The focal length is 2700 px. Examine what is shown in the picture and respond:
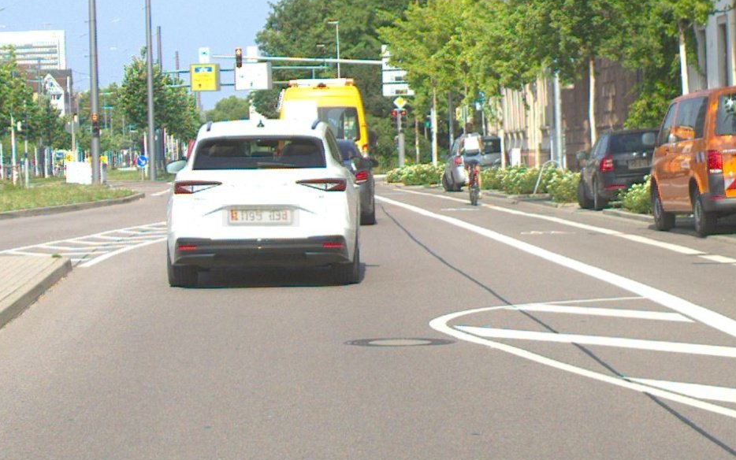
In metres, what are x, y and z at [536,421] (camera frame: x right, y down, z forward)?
(0.90, 1.02, 14.56)

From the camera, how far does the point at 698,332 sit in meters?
20.3

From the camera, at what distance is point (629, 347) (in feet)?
61.9

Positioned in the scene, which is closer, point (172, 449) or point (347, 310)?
point (172, 449)

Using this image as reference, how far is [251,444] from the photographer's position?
13.6 m

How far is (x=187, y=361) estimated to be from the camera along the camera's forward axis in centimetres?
1830

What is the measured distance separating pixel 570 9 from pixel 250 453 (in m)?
43.9

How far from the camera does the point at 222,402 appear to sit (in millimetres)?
15459

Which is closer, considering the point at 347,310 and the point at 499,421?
the point at 499,421

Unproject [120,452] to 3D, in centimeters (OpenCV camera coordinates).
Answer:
(-121, 108, 1318)

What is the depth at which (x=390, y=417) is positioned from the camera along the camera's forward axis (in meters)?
14.7

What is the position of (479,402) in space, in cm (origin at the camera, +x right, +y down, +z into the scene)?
(63, 97, 1539)

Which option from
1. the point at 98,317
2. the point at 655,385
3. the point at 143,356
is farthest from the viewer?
the point at 98,317

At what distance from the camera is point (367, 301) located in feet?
79.6

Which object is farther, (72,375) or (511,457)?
(72,375)

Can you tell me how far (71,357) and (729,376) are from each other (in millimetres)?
4595

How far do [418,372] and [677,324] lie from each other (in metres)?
4.31

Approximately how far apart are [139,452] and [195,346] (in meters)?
6.18

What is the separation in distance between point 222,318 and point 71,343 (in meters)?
2.69

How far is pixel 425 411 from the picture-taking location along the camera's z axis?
1504cm

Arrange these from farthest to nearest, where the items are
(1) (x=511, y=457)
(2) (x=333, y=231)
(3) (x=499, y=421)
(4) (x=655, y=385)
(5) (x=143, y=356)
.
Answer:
(2) (x=333, y=231)
(5) (x=143, y=356)
(4) (x=655, y=385)
(3) (x=499, y=421)
(1) (x=511, y=457)

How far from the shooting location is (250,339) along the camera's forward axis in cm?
2007

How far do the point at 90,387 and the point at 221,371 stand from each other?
1398 millimetres
